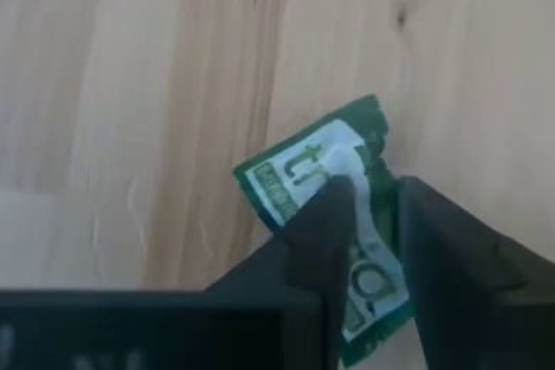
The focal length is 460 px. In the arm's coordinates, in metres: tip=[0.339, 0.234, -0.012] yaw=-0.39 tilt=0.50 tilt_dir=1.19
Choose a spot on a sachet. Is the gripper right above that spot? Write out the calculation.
Sachet: pixel (366, 217)
Going straight down, the gripper lands at: (373, 207)
Gap right in the picture ≈ -0.002 m
Gap up in the picture ≈ -0.002 m
Picture right, in the arm's axes = (cos(yaw), sin(yaw)) = (cos(-0.39), sin(-0.39)) = (0.925, -0.380)
Picture up, in the arm's axes = (-sin(yaw), cos(yaw)) = (0.380, 0.925)
Move = gap right × picture right + gap up × picture up = -0.002 × (0.925, -0.380) + (-0.002) × (0.380, 0.925) = (-0.003, -0.001) m
Goal = tip + move = (0.339, 0.234) + (-0.003, -0.001) = (0.336, 0.233) m
Distance to move = √((-0.003)² + (-0.001)²) = 0.003 m
Lined up (within 0.02 m)? 0.003 < 0.02, so yes
